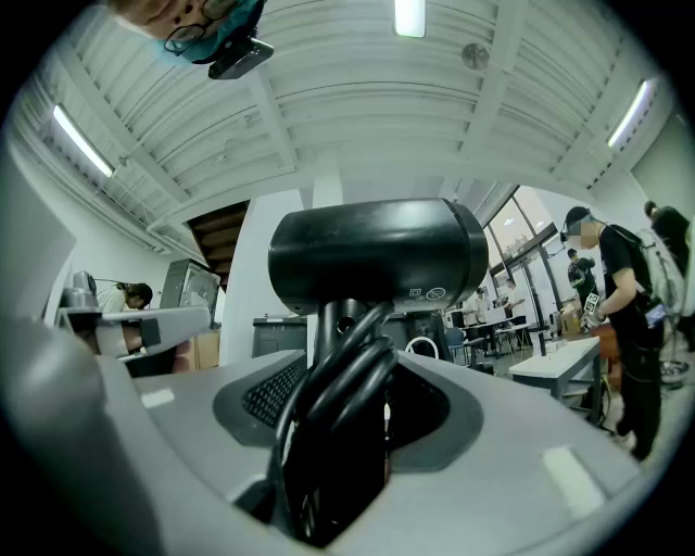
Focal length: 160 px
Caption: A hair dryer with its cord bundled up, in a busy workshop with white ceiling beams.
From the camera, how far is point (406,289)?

It's roughly 10.5 cm from the lens.

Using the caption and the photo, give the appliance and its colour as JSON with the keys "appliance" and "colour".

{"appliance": "hair dryer", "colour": "black"}

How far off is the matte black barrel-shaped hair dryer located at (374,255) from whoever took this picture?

Somewhere near 10.0 cm.

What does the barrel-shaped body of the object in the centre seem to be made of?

Hard plastic

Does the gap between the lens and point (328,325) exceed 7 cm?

Yep.

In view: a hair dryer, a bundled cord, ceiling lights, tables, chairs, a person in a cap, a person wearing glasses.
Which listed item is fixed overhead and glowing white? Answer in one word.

Lights

